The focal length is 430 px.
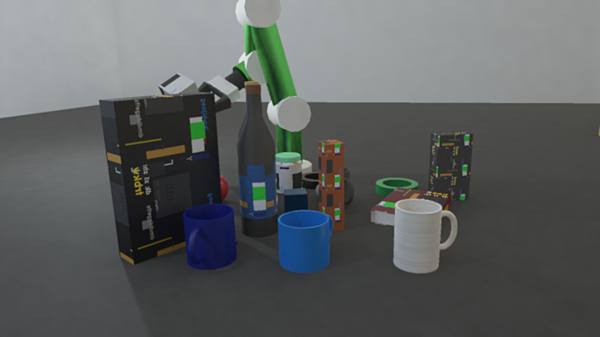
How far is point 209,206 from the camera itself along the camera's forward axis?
796mm

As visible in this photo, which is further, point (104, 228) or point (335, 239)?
point (104, 228)

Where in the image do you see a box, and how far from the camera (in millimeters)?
(159, 167), 767 millimeters

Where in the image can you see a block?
[295,200]

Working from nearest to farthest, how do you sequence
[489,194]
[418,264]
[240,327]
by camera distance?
[240,327] → [418,264] → [489,194]

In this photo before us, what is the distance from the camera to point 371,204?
41.23 inches

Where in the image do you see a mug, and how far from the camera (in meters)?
[305, 241], 0.704 meters

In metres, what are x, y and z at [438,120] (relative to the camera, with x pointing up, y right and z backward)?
(0.279, 0.799, -2.481)

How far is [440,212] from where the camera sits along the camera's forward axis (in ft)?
2.285

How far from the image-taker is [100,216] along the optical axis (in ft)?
3.321

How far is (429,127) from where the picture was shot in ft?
7.285

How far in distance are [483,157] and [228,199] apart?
3.060ft

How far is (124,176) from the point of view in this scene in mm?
723

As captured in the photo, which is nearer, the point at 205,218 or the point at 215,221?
the point at 215,221

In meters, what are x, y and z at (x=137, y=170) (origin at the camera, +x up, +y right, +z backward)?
(-0.003, -0.278, -0.738)

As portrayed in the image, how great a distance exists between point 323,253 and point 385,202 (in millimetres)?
299

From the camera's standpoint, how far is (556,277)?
684 mm

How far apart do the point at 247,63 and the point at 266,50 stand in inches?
2.75

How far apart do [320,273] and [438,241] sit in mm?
203

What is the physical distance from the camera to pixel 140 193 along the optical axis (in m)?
0.748
